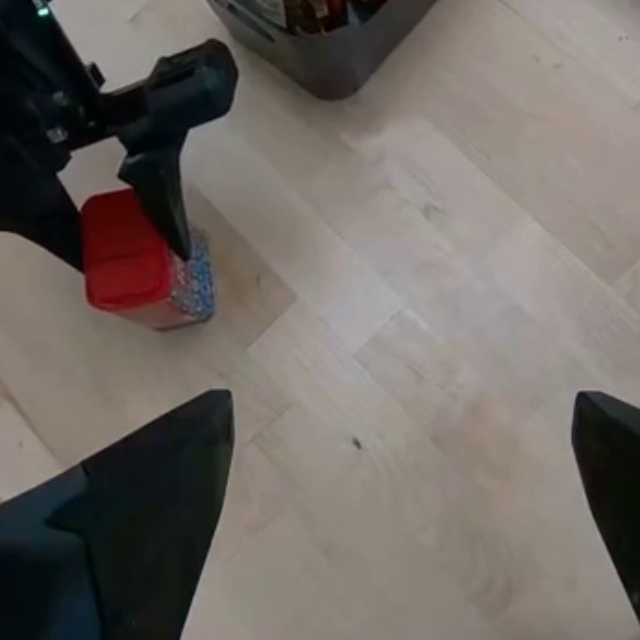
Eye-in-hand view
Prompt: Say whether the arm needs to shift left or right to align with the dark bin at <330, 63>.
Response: Left, no doubt.

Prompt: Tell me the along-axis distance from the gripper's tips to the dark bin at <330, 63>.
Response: Around 29.1 centimeters to go.

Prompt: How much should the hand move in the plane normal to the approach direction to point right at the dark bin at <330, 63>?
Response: Move 2.1 centimeters left and 6.8 centimeters up.

